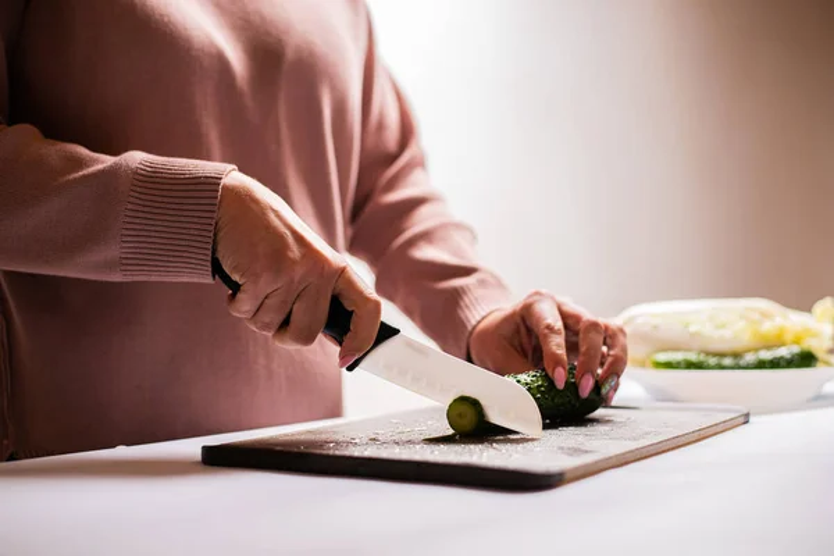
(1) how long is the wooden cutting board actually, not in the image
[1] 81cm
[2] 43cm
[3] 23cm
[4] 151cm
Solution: 2
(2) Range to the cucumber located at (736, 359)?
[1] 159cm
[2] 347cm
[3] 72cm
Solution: 1
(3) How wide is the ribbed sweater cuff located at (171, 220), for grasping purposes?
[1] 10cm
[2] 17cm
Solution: 1
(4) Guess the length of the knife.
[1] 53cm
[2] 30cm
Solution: 2
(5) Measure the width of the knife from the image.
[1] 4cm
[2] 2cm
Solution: 1
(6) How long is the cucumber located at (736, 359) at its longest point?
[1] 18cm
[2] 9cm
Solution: 1
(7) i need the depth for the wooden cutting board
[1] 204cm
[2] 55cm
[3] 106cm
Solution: 3
